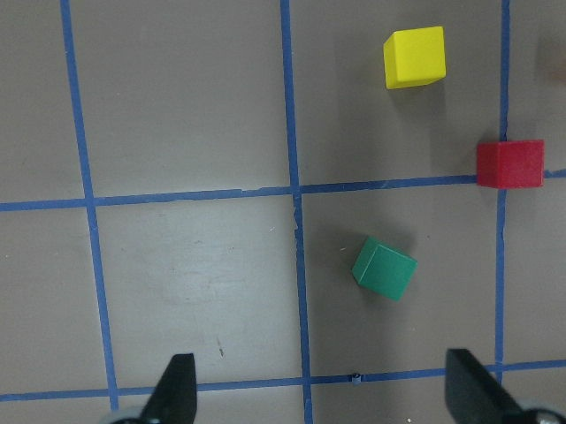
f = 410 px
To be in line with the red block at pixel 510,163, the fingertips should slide 9 inches to the right.
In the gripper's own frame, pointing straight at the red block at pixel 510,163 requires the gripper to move up.
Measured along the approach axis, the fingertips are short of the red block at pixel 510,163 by 11 inches.
